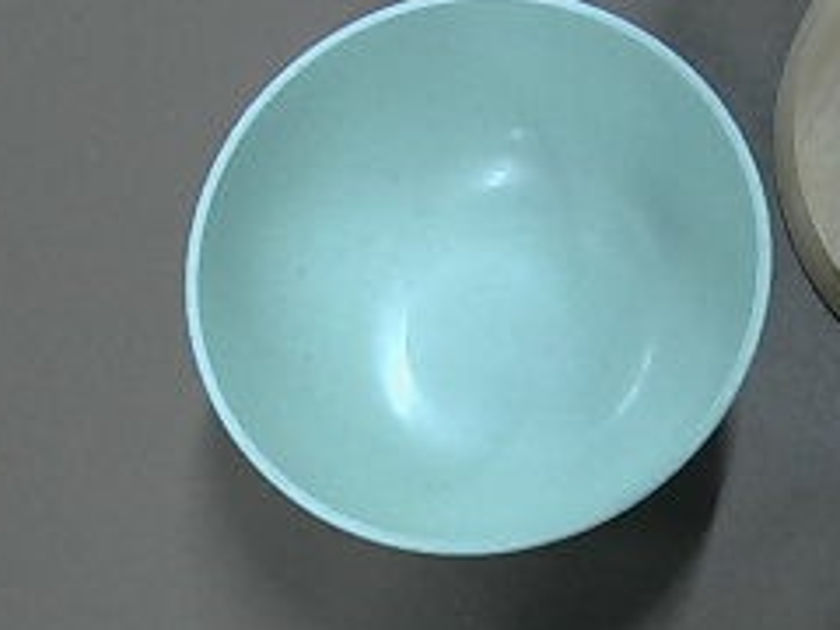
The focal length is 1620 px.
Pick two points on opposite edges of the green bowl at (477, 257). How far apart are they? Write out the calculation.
True span ≈ 13.2 cm
Opposite edges: (187, 271), (768, 271)
Apparent span = 768 − 187 = 581 px
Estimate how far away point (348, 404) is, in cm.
39.8
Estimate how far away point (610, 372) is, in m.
0.401
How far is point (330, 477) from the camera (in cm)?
37.3
